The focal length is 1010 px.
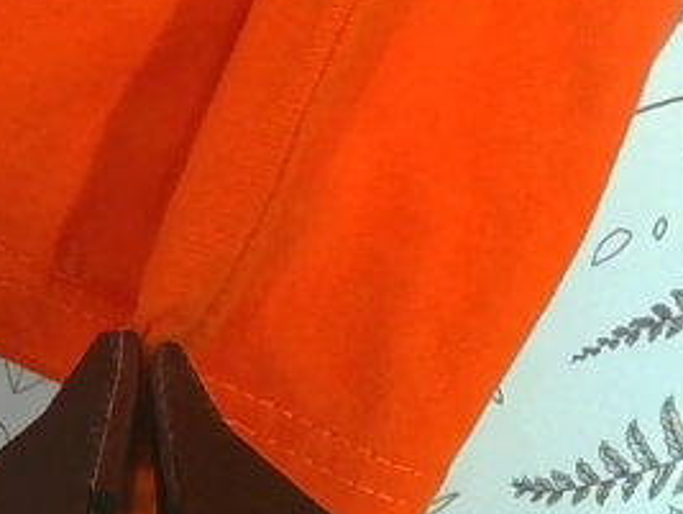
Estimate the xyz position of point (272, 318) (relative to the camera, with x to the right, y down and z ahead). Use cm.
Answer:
(-1.2, 1.1, 17.5)

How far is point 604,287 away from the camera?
0.20 metres

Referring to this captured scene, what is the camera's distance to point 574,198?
177 mm

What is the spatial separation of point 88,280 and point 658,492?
0.395 feet

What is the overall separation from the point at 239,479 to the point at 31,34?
0.318ft

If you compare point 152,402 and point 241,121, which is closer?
point 152,402

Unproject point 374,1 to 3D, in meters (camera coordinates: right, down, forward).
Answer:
(0.005, -0.040, 0.159)

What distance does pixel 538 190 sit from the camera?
0.575 ft

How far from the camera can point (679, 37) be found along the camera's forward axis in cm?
18.4

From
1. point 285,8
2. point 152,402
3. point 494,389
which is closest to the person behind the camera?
point 152,402

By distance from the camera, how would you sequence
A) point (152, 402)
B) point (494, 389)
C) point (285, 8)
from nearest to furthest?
point (152, 402) < point (285, 8) < point (494, 389)

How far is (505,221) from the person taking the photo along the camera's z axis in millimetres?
176

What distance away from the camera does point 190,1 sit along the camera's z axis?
16.2cm

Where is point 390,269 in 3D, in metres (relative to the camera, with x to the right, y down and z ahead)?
(0.008, 0.002, 0.175)

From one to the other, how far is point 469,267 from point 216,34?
58 millimetres

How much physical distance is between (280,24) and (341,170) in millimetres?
28

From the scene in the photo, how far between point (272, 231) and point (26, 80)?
0.05 metres

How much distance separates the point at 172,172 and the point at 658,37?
8.2 centimetres

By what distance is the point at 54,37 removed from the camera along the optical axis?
0.16 m

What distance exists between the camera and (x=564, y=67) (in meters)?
0.17

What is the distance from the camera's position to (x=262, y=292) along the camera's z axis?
0.568 feet

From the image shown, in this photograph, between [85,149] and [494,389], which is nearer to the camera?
[85,149]
